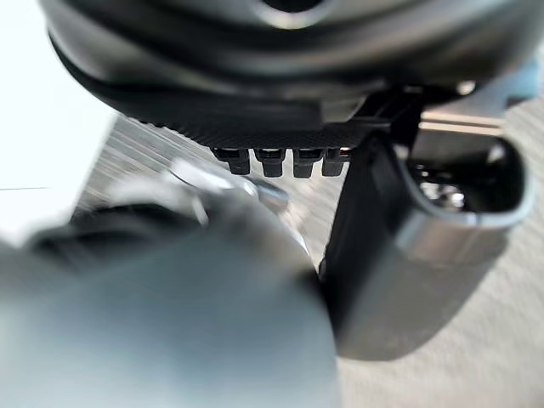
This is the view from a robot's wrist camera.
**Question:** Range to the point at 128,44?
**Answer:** It's 4.2 cm away.

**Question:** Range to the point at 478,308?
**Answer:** It's 68.6 cm away.

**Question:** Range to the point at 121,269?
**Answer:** It's 6.9 cm away.

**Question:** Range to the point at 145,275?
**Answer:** It's 6.9 cm away.

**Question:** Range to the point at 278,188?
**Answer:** It's 63.9 cm away.

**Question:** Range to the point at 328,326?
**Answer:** It's 9.1 cm away.

